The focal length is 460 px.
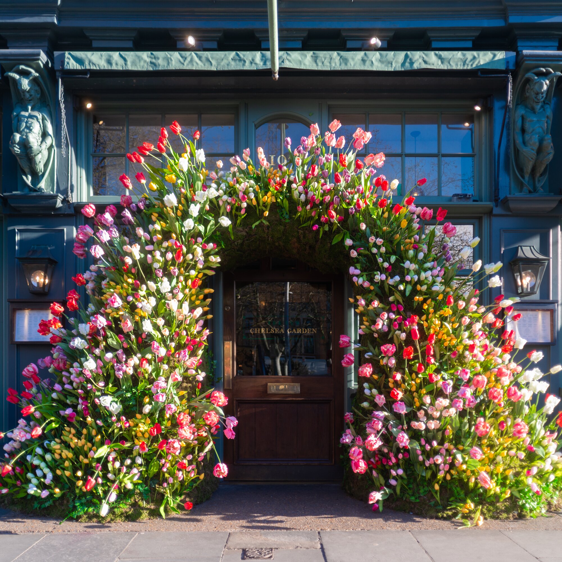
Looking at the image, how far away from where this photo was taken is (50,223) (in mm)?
5027

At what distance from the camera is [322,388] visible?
17.2 feet

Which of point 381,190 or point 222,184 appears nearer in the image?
point 222,184

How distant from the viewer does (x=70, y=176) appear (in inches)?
200

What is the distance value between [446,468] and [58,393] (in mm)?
3436

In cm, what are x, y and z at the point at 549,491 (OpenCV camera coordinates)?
(243, 190, 416)

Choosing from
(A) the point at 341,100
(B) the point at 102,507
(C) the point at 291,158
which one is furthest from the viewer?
(A) the point at 341,100

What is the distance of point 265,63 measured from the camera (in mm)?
4785

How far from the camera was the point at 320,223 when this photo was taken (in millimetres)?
4449

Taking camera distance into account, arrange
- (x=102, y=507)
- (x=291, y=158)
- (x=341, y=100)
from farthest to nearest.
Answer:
(x=341, y=100), (x=291, y=158), (x=102, y=507)

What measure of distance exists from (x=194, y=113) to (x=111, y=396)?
132 inches

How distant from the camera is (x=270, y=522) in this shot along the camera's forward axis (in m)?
3.98

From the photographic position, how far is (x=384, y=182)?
416cm

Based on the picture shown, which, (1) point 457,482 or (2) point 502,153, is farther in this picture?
(2) point 502,153

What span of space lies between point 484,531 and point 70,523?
3.48 m

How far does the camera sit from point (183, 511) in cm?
421

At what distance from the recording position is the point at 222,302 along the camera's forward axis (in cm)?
516

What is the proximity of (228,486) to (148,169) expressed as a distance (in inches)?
136

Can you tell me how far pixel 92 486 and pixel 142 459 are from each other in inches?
16.8

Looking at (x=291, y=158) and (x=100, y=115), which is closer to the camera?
(x=291, y=158)

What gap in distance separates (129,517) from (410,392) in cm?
269

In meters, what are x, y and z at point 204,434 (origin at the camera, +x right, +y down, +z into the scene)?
(-0.69, 1.38, 4.14)

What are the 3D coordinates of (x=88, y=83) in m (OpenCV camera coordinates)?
(-2.12, -2.18, 5.07)
